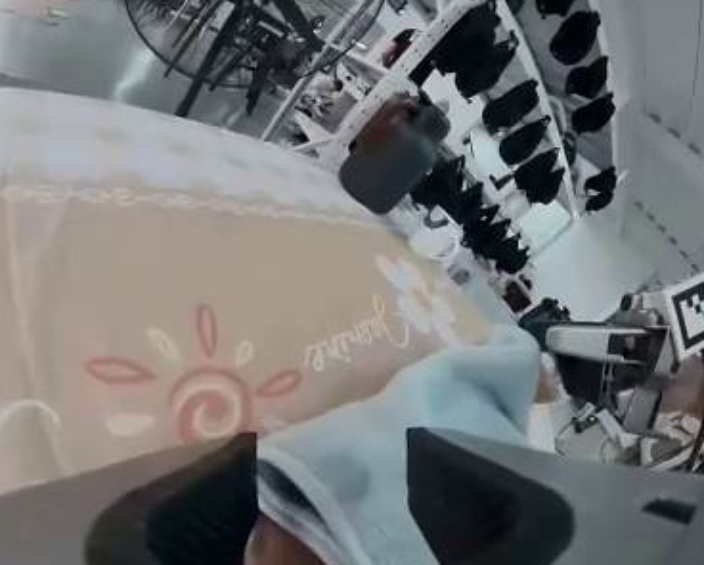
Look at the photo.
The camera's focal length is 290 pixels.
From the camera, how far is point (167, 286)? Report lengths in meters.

Point (167, 286) is at a depth of 0.149 meters.

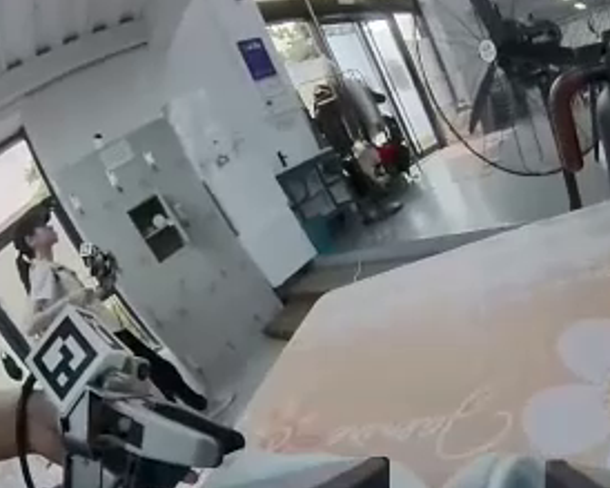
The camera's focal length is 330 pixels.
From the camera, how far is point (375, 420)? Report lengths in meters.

Point (375, 420) is at a depth of 0.281 meters.

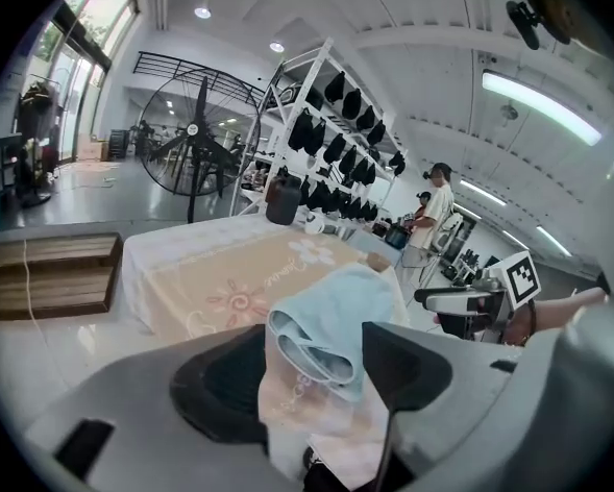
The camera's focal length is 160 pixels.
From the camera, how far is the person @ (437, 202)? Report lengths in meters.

The person @ (437, 202) is at a depth of 1.150 meters.

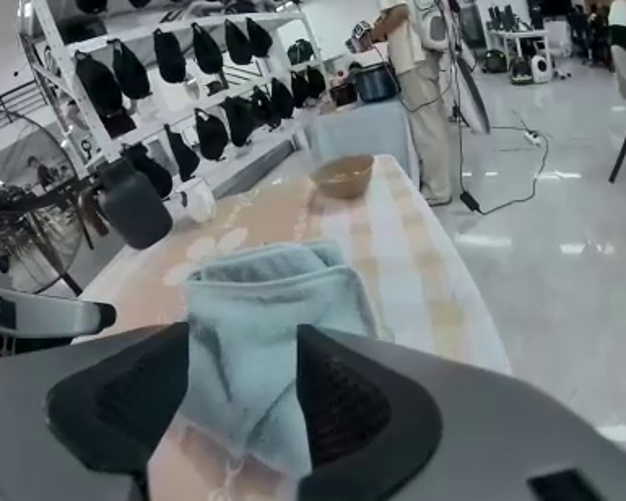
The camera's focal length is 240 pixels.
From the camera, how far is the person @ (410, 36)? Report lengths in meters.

The person @ (410, 36) is at a depth of 0.954 meters.

